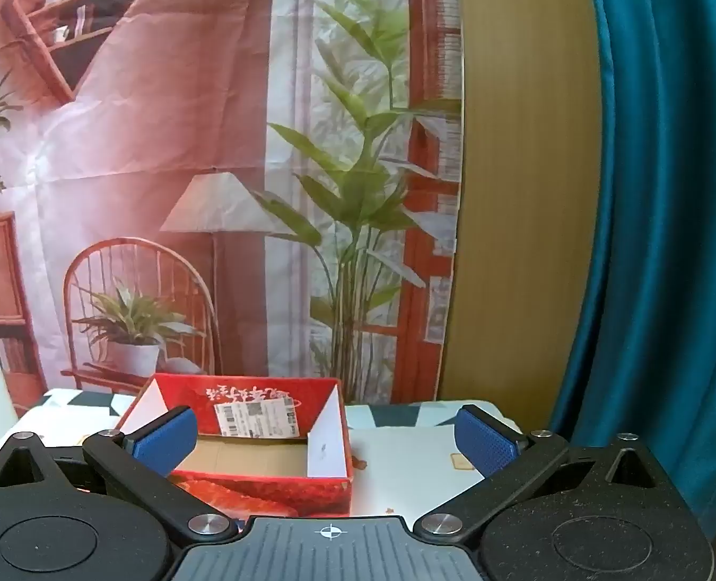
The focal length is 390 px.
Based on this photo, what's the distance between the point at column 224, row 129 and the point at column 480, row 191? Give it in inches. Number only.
20.2
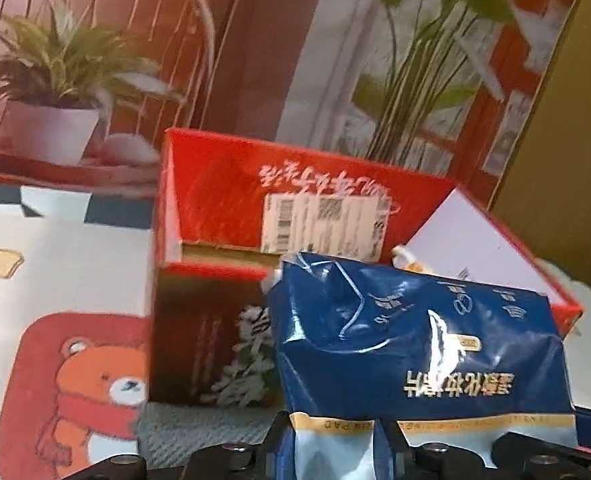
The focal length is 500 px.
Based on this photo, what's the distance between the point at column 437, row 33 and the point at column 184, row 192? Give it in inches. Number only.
17.6
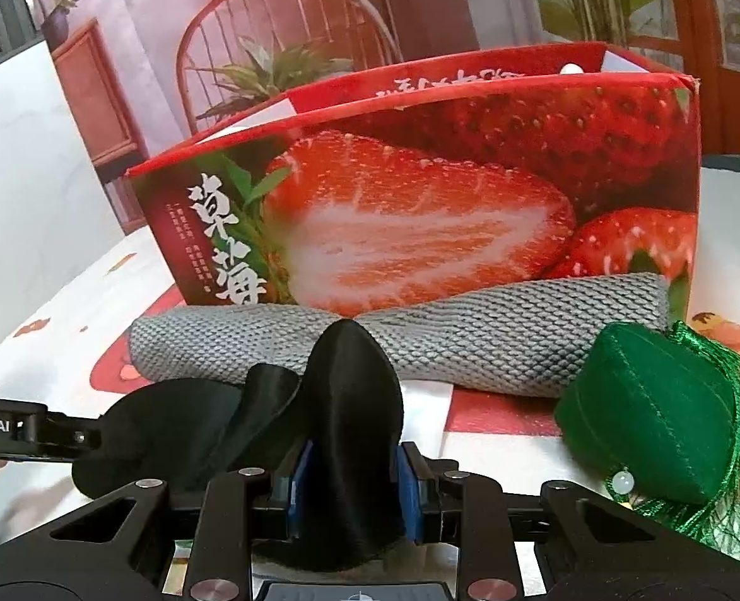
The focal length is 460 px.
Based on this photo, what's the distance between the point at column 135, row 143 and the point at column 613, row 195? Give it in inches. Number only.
35.6
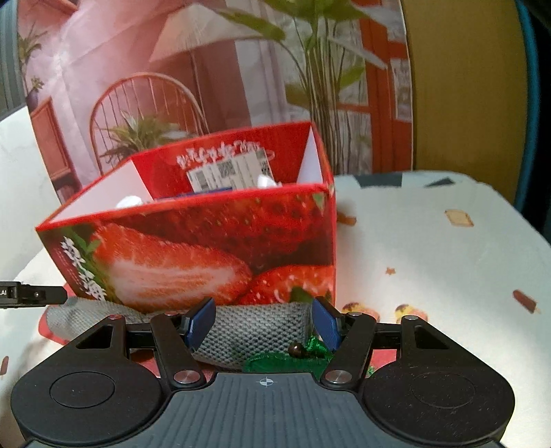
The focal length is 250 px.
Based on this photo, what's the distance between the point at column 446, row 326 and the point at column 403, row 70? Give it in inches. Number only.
20.7
